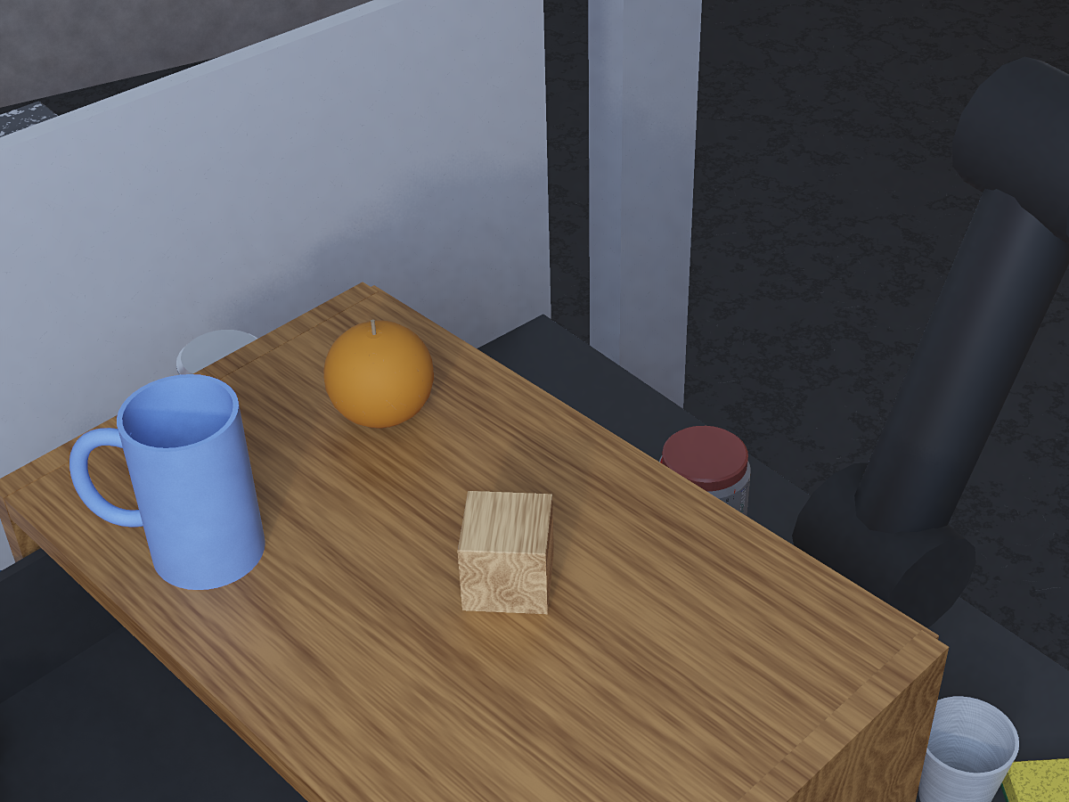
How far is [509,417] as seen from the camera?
3.273 ft

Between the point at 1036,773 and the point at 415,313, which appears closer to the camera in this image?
the point at 415,313

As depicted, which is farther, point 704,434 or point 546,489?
point 704,434

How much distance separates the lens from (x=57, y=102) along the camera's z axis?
4127mm

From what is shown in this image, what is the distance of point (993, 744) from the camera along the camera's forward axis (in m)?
1.26

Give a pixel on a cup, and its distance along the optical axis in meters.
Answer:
(966,748), 1.280 meters

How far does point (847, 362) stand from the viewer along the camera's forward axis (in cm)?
317.1

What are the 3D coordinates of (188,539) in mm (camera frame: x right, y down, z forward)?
(-194, 77, 860)

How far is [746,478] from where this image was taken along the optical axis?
140.3cm

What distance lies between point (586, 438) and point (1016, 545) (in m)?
1.97

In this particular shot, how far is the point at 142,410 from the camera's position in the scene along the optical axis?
86.4cm

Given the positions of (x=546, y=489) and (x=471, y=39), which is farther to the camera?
(x=471, y=39)

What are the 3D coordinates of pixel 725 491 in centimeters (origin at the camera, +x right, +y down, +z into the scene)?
(17.2, 8.2, 138.7)

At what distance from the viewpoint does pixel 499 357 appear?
1755 mm

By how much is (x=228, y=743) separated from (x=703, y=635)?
32.3 cm

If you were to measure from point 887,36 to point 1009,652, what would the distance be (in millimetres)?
3197

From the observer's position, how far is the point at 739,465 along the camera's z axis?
4.555 ft

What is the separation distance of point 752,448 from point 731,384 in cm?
19.9

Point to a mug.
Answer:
(183, 483)
